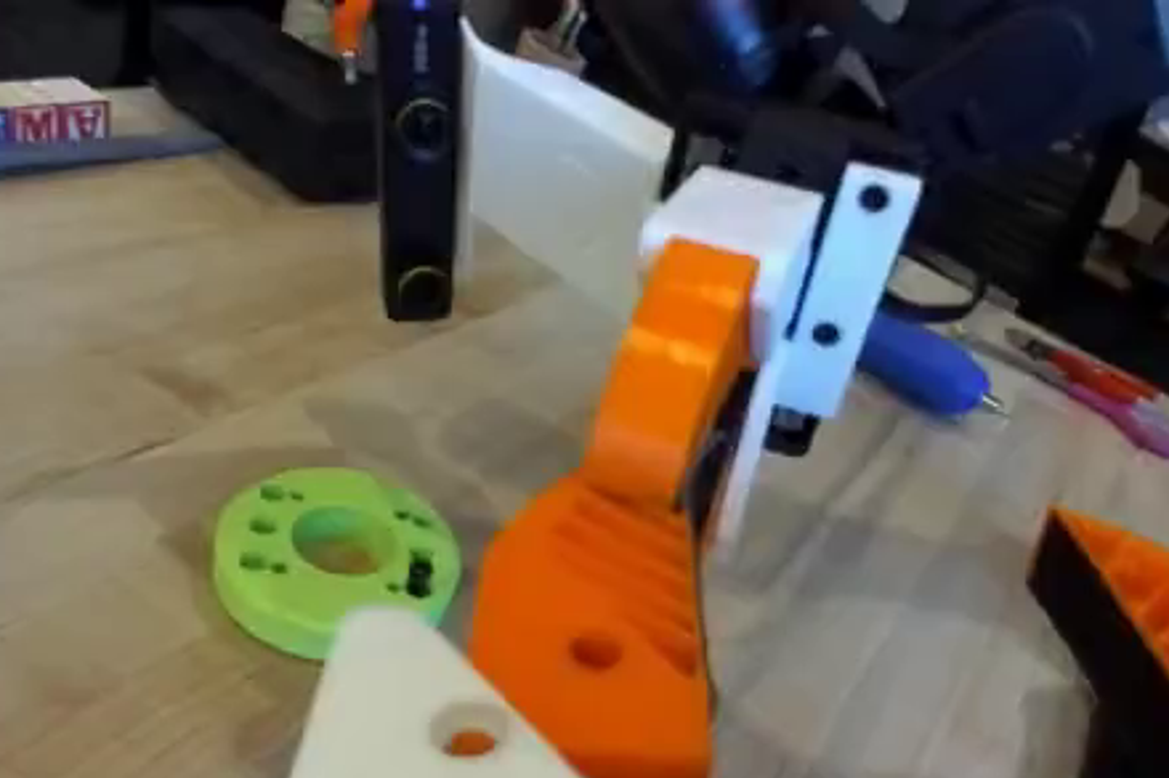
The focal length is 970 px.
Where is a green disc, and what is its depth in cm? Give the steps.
Pixel: (330, 545)
Edge pixels: (219, 591), (445, 522)
Size in pixels = sqrt((445 - 219)^2 + (591 - 522)^2) = 236 px
True size: about 9.0 cm
Depth = focal length * true size / size in pixels = 970 * 9.0 / 236 = 37.0 cm
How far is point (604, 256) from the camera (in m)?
0.307
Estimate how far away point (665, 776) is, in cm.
10.8
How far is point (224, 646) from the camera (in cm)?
33.3
